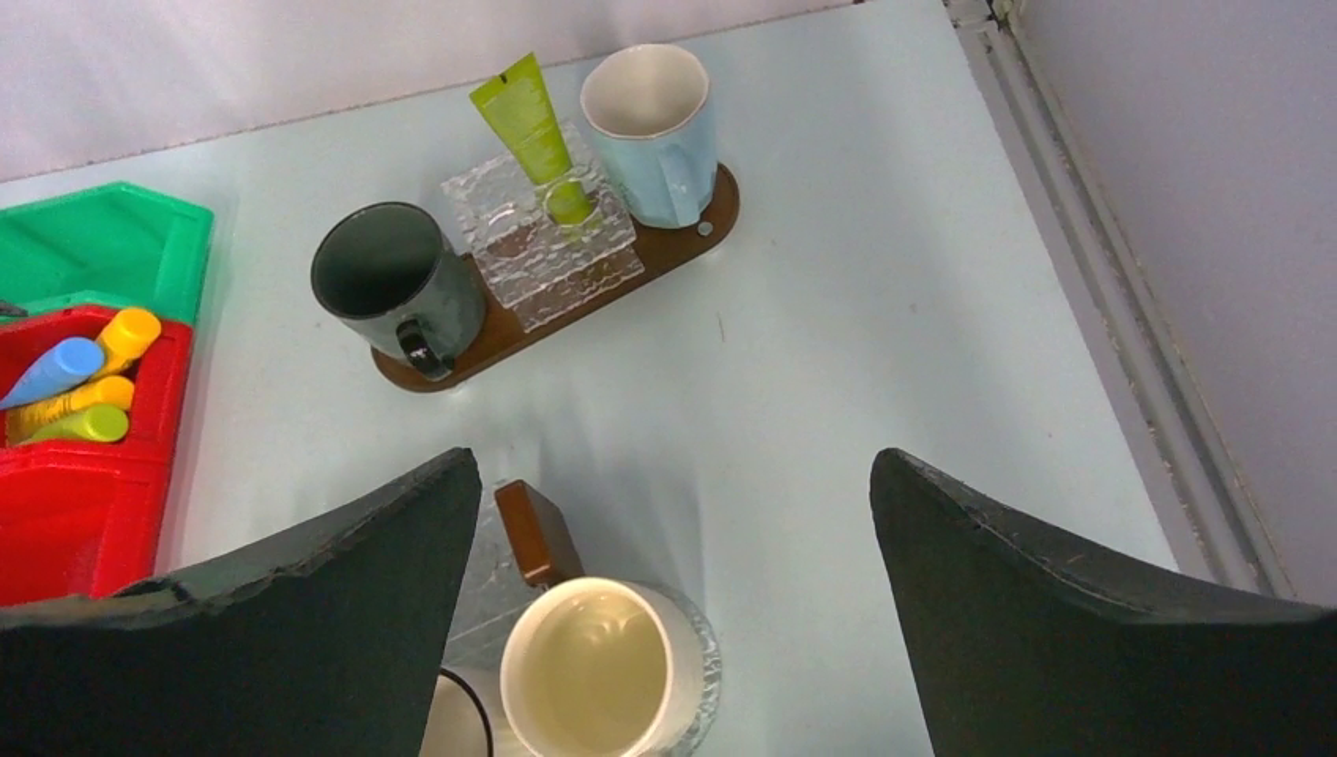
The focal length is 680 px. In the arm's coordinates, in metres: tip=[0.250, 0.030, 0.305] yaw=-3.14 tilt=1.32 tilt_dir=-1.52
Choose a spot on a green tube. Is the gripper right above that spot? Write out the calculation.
Green tube: pixel (513, 103)
Where the gripper would land: (765, 606)
Error right in the image ≈ -0.125 m
Error up in the image ≈ 0.272 m
Image right, in the arm's axes = (cos(yaw), sin(yaw)) = (cos(-3.14), sin(-3.14)) = (-1.000, -0.002)
Image up, in the arm's axes = (-sin(yaw), cos(yaw)) = (0.002, -1.000)
Move = error right × image right + error up × image up = -0.125 × (-1.000, -0.002) + 0.272 × (0.002, -1.000) = (0.126, -0.272) m
Target = tip + move = (0.250, 0.030) + (0.126, -0.272) = (0.376, -0.242) m
Length of the move = √(0.126² + (-0.272)²) = 0.300 m
Lined up (within 0.02 m)? 0.300 ≥ 0.02, so no
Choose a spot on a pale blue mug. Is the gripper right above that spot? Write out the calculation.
Pale blue mug: pixel (647, 109)
Where the gripper would land: (765, 606)
Error right in the image ≈ -0.059 m
Error up in the image ≈ 0.324 m
Image right, in the arm's axes = (cos(yaw), sin(yaw)) = (cos(-3.14), sin(-3.14)) = (-1.000, -0.002)
Image up, in the arm's axes = (-sin(yaw), cos(yaw)) = (0.002, -1.000)
Move = error right × image right + error up × image up = -0.059 × (-1.000, -0.002) + 0.324 × (0.002, -1.000) = (0.060, -0.324) m
Target = tip + move = (0.250, 0.030) + (0.060, -0.324) = (0.310, -0.294) m
Length of the move = √(0.060² + (-0.324)²) = 0.330 m
Lined up (within 0.02 m)? 0.330 ≥ 0.02, so no
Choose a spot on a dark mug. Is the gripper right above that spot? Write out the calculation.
Dark mug: pixel (391, 279)
Where the gripper would land: (765, 606)
Error right in the image ≈ -0.256 m
Error up in the image ≈ 0.225 m
Image right, in the arm's axes = (cos(yaw), sin(yaw)) = (cos(-3.14), sin(-3.14)) = (-1.000, -0.002)
Image up, in the arm's axes = (-sin(yaw), cos(yaw)) = (0.002, -1.000)
Move = error right × image right + error up × image up = -0.256 × (-1.000, -0.002) + 0.225 × (0.002, -1.000) = (0.256, -0.224) m
Target = tip + move = (0.250, 0.030) + (0.256, -0.224) = (0.506, -0.194) m
Length of the move = √(0.256² + (-0.224)²) = 0.340 m
Lined up (within 0.02 m)? 0.340 ≥ 0.02, so no
